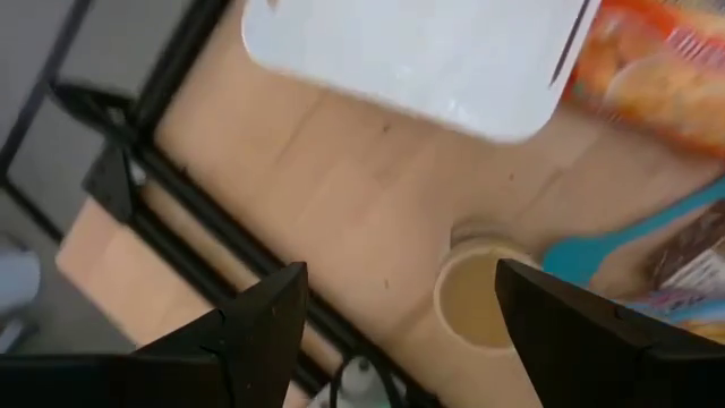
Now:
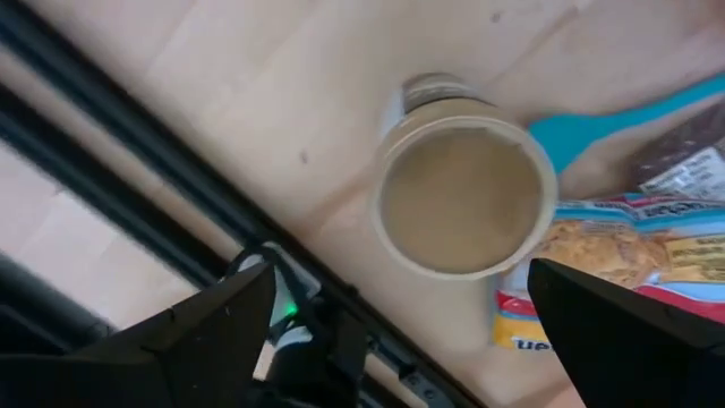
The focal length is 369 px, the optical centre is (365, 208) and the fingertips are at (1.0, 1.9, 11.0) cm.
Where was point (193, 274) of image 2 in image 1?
[304, 384]
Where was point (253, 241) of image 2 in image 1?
[352, 354]
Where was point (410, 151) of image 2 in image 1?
[452, 273]
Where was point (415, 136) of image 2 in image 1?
[454, 263]
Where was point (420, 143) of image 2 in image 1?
[457, 267]
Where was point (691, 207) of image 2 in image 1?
[702, 299]
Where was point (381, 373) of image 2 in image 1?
out of view
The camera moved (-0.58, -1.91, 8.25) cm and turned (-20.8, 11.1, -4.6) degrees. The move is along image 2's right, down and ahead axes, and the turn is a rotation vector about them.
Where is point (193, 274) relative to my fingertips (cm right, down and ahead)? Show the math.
Match in image 1: (304, 384)
Lens distortion: small
With the camera's turn undone = (304, 384) rotated by (20.8, -11.1, 4.6) degrees = (228, 235)
Shift in y = 235 - 274 = -39 px
Pixels from centre = 235 - 208 = 27 px
Depth = (focal length × move down - pixels from centre × move ahead) / shift = (369 × (-1.91) - 27 × 8.25) / (-39) = (-704.79 - 222.75) / (-39) = -927.54 / (-39) = 23.8 cm
Right of the camera = (x - centre x) × depth / focal length = (193 - 365) × 23.8 / 369 = -11.1 cm
Down from the camera = (y - centre y) × depth / focal length = (274 - 208) × 23.8 / 369 = 4.3 cm
From the fingertips = (right, down, depth) - fingertips = (-11.1, 4.3, 23.8) - (1.0, 1.9, 11.0) = (-12.1, 2.4, 12.8) cm
Between the fingers? no
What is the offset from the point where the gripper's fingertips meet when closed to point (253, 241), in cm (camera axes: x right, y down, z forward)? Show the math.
Match in image 1: (352, 354)
Lens distortion: small
With the camera's turn undone = (352, 354) rotated by (20.8, -11.1, 4.6) degrees = (276, 210)
Shift in y = 210 - 241 = -31 px
Pixels from centre = 210 - 208 = 2 px
Depth = (focal length × move down - pixels from centre × move ahead) / shift = (369 × (-1.91) - 2 × 8.25) / (-31) = (-704.79 - 16.5) / (-31) = -721.29 / (-31) = 23.3 cm
Right of the camera = (x - centre x) × depth / focal length = (253 - 365) × 23.3 / 369 = -7.1 cm
Down from the camera = (y - centre y) × depth / focal length = (241 - 208) × 23.3 / 369 = 2.1 cm
From the fingertips = (right, down, depth) - fingertips = (-7.1, 2.1, 23.3) - (1.0, 1.9, 11.0) = (-8.1, 0.2, 12.3) cm
Between the fingers? no
